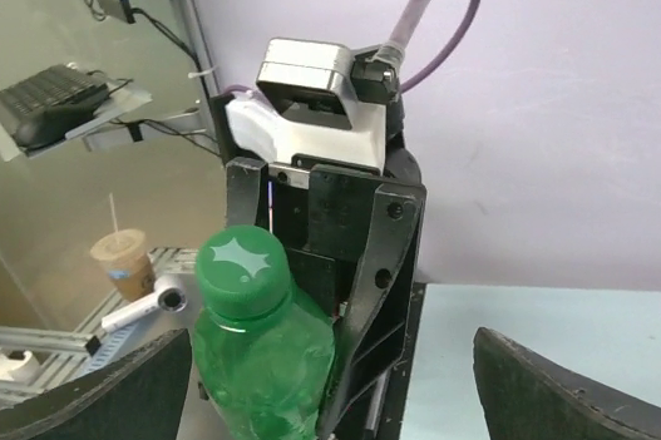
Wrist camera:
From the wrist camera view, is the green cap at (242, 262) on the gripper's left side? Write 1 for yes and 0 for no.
1
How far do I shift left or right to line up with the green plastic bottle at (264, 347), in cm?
left by 2.5cm
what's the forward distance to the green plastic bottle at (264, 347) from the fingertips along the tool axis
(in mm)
15mm
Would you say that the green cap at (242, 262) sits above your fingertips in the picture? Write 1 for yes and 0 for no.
1
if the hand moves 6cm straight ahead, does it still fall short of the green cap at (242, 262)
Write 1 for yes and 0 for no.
0
